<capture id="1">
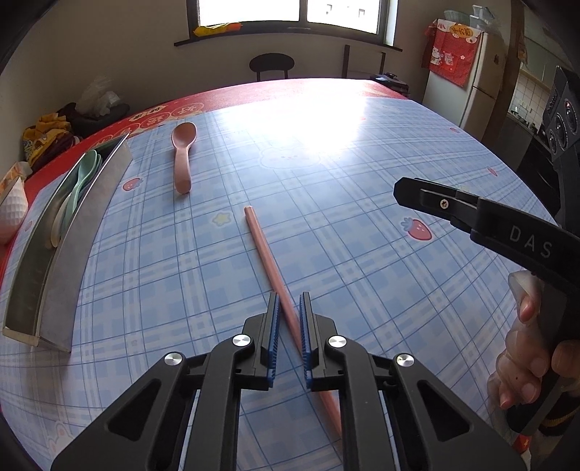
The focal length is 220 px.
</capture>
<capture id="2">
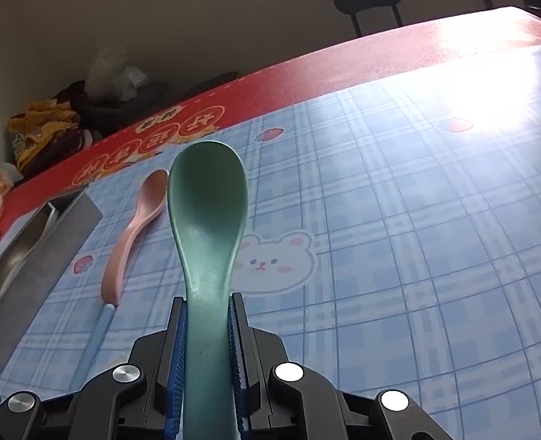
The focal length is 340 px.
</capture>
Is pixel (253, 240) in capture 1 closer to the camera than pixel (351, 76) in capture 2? yes
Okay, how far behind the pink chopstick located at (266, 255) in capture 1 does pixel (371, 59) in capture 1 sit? approx. 969 mm
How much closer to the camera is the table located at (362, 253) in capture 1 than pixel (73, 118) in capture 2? 773 mm
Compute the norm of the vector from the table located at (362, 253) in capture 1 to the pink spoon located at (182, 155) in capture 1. approx. 200 mm
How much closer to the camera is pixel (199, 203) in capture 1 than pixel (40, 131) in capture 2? 657 mm
